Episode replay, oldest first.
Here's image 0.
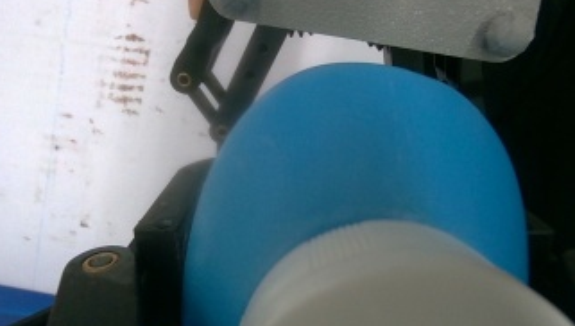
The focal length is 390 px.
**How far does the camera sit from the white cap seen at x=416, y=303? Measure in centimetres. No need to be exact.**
5

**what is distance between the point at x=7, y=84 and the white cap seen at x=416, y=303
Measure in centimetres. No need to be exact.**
42

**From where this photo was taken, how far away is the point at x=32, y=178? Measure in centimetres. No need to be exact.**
36

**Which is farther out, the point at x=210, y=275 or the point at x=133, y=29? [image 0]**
point at x=133, y=29

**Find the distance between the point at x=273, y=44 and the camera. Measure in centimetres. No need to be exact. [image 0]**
13

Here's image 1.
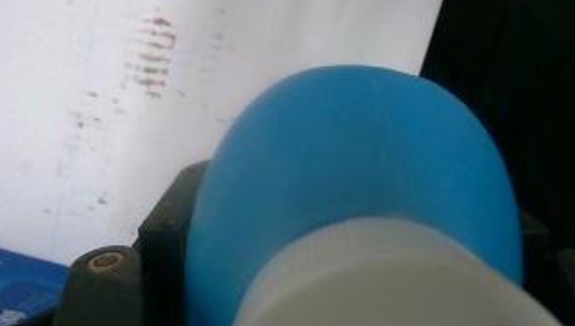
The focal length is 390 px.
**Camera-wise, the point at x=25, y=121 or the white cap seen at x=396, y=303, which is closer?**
white cap seen at x=396, y=303

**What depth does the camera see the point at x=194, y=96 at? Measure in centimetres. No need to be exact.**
36

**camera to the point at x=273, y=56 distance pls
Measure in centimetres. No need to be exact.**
36

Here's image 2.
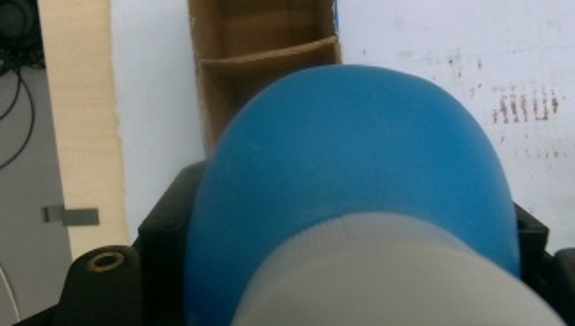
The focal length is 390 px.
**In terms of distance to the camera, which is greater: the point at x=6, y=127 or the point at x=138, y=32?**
point at x=6, y=127

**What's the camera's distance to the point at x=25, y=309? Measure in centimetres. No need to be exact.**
117

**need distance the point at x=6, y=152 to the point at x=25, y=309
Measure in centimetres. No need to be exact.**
47

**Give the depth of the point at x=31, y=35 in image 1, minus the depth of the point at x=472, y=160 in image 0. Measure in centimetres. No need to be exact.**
28

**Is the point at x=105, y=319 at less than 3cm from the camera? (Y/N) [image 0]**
N

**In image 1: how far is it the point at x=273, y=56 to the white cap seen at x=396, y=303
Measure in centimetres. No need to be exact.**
33

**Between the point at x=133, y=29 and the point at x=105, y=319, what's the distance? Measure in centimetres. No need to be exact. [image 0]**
34

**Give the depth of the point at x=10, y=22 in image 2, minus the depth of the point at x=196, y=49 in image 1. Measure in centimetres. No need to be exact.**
71

